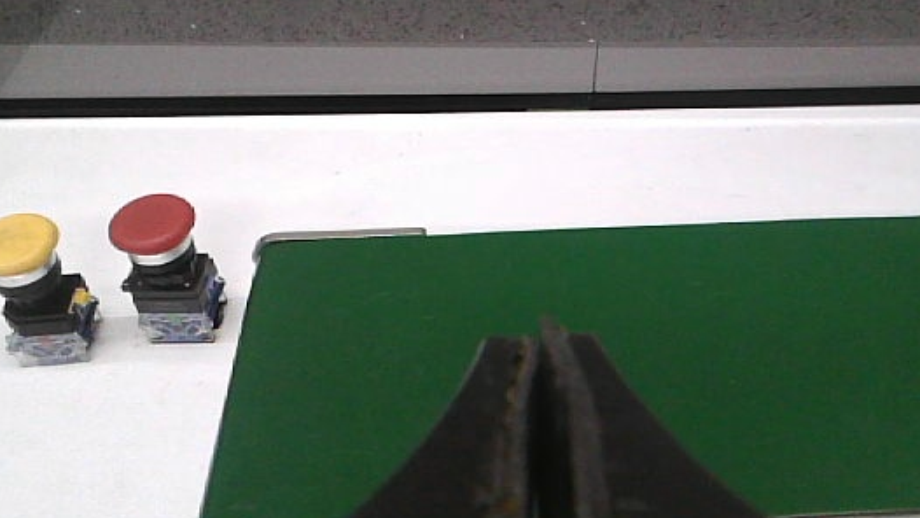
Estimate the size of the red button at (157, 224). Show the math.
Actual size ≈ 3.7 cm
Opposite edges: (111, 224), (193, 224)
Size in pixels = 193 - 111 = 82 px
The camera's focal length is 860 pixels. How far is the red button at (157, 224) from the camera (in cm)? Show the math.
Distance from the camera = focal length × actual size / size in pixels = 860 × 3.7 / 82 = 38.8 cm
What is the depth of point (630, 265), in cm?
39.7
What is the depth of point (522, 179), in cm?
54.6
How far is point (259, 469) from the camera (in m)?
0.318
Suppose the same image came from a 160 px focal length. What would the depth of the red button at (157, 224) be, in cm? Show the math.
Distance from the camera = focal length × actual size / size in pixels = 160 × 3.7 / 82 = 7.2 cm
